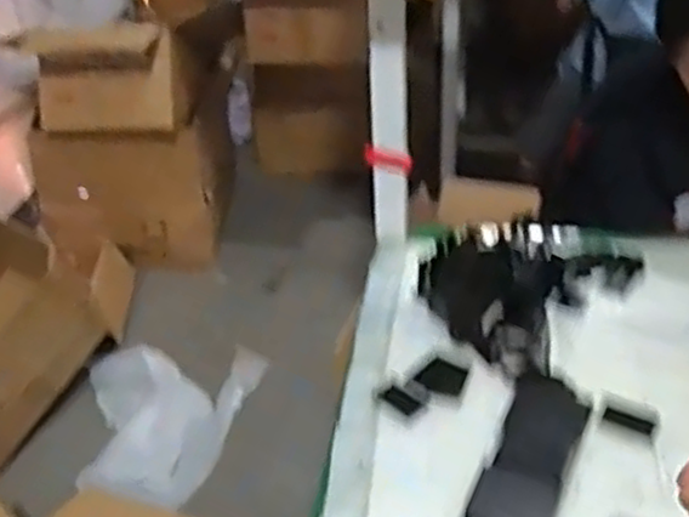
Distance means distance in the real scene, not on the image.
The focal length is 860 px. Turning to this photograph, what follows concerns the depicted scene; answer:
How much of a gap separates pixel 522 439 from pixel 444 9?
1.809 metres

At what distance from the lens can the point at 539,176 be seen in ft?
8.102

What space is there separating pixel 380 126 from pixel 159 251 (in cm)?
151.6

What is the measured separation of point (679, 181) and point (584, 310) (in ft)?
1.112

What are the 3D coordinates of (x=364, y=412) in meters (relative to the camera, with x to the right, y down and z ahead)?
(0.020, 0.159, 0.899)

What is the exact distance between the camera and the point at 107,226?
97.27 inches

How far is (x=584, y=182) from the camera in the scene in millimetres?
1319

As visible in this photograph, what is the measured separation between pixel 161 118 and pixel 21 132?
509mm

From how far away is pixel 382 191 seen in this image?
112.6 centimetres

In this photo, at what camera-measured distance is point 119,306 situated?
231.0 centimetres

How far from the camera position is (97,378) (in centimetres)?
212.0

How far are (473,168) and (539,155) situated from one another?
201 mm

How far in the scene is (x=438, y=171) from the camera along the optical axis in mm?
2499

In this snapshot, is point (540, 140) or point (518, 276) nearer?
point (518, 276)

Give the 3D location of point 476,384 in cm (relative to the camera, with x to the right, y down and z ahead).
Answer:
(14.0, 13.3, 92.5)

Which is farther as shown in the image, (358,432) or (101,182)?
(101,182)

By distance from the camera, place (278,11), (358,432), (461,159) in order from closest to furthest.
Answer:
(358,432) < (278,11) < (461,159)

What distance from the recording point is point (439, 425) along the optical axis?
88.6cm

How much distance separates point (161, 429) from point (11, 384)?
34.6cm

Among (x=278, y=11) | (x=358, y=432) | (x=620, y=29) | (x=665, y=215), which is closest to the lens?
(x=358, y=432)

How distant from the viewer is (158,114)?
2226 mm

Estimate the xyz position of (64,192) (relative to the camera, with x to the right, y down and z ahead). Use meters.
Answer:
(-0.801, -0.189, 2.428)

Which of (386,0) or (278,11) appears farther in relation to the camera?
(278,11)
